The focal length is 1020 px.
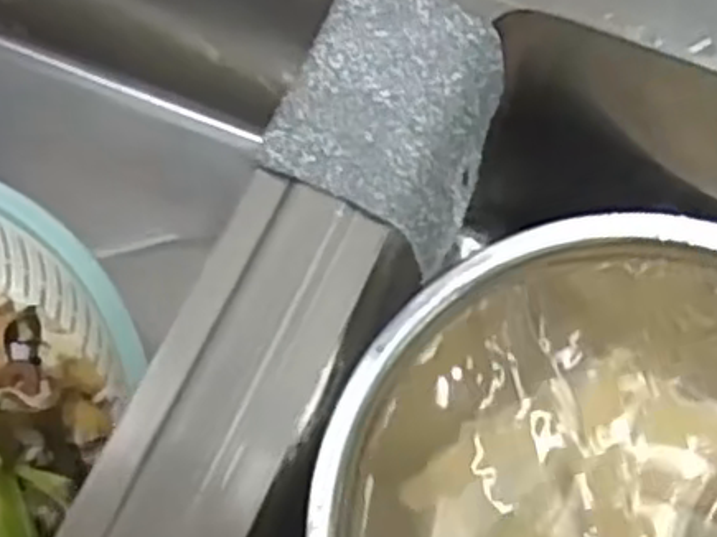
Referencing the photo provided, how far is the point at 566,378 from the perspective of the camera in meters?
0.454

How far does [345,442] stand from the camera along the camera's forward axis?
41.5 cm

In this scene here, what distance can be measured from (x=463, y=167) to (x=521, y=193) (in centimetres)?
10.3

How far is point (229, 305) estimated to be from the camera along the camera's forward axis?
12.98 inches

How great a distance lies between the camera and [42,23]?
1.891ft

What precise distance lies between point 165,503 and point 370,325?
141 millimetres

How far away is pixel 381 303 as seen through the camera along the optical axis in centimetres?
42.8

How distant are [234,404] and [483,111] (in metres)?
0.146

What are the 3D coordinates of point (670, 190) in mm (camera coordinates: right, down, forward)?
(140, -35, 452)

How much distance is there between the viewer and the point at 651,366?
1.467 feet

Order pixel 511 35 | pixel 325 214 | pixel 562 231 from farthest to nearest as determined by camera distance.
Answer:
pixel 562 231, pixel 511 35, pixel 325 214

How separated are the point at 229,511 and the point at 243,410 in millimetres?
30

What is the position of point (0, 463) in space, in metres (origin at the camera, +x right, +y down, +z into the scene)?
(-0.162, 0.089, 0.479)

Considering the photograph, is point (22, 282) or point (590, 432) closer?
point (590, 432)

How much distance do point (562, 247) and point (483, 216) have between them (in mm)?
90

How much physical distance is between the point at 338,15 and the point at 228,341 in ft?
0.412

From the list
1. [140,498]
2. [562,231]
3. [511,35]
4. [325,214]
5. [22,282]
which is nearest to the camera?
[140,498]

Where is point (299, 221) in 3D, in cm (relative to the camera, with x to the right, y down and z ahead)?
(-1.9, -1.6, 33.8)

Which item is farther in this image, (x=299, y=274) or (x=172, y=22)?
(x=172, y=22)

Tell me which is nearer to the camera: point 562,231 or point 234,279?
point 234,279

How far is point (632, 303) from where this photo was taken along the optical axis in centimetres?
45.4

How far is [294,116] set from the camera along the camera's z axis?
0.349 m

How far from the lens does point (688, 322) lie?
44.9 cm
